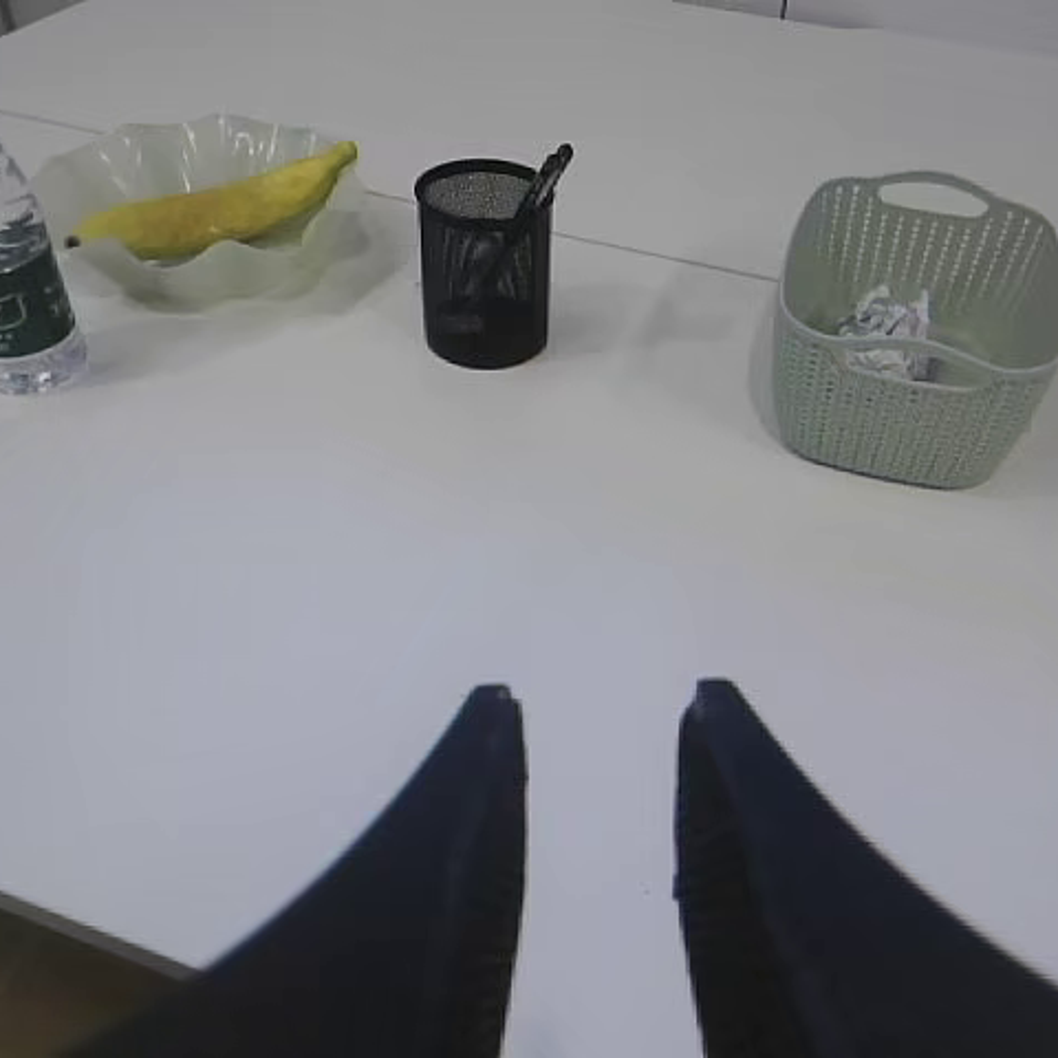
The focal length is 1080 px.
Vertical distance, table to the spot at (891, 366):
8.1 cm.
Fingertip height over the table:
29.3 cm.
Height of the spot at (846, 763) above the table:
0.0 cm.
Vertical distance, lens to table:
39.1 cm.
